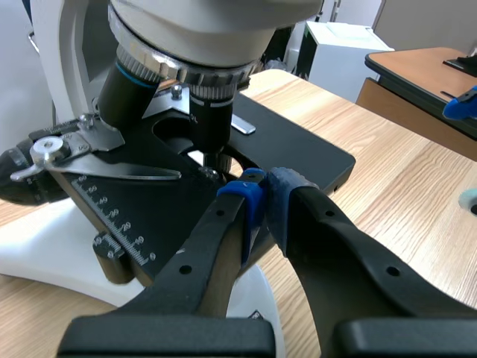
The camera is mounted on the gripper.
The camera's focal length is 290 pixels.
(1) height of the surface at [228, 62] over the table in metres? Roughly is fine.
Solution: About 0.24 meters.
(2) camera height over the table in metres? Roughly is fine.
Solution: About 0.29 meters.
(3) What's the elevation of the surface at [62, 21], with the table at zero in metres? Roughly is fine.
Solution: About 0.24 meters.
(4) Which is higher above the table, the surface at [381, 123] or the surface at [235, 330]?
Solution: The surface at [235, 330].
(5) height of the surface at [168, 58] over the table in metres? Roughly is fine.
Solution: About 0.24 meters.
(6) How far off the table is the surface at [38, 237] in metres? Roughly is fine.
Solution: About 0.05 meters.
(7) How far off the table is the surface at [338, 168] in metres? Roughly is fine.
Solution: About 0.18 meters.
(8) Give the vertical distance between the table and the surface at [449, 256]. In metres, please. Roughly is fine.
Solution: About 0.00 meters.
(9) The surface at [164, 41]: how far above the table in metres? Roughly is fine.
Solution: About 0.25 meters.
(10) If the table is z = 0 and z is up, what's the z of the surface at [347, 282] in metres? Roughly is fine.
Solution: About 0.22 meters.
